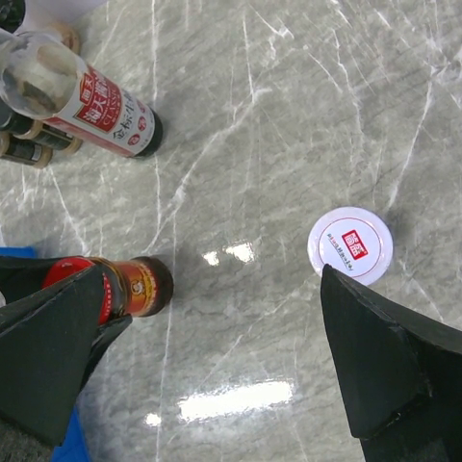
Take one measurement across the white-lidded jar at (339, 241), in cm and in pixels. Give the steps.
Actual size ≈ 5.9 cm
Endpoints: (310, 235), (392, 252)
Apparent size = √((392 − 310)² + (252 − 235)²) = 84 px
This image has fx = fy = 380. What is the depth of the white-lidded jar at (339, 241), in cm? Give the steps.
Distance from the camera = focal length × actual size ÷ apparent size = 380 × 5.9 ÷ 84 = 26.7 cm
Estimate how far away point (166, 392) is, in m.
0.421
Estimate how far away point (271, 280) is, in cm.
39.2
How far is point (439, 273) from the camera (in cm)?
34.6
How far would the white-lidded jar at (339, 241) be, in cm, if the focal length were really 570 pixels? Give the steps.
Distance from the camera = focal length × actual size ÷ apparent size = 570 × 5.9 ÷ 84 = 40.0 cm
